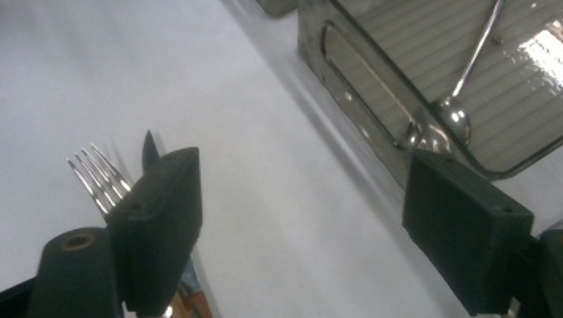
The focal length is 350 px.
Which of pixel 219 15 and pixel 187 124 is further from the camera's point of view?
pixel 219 15

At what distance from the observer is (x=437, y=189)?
8.5cm

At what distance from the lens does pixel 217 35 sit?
262 mm

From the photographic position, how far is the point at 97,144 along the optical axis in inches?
9.03

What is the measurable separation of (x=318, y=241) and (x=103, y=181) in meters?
0.14

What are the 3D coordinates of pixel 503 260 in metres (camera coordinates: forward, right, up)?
(0.070, 0.044, -0.020)

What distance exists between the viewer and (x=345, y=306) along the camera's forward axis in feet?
0.64

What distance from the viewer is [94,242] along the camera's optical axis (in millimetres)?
62

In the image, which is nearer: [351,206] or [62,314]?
[62,314]

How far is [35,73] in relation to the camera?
250mm

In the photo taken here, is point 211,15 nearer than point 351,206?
No

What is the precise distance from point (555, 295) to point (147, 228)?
0.07m

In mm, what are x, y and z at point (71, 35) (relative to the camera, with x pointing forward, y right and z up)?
(263, -166, 98)

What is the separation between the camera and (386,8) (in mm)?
267

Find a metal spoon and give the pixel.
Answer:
[454,117]

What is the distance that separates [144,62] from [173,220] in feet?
0.70

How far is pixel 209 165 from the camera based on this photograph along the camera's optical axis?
22.4cm

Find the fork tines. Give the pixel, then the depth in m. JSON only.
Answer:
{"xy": [98, 174], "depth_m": 0.221}

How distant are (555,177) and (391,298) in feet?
0.43
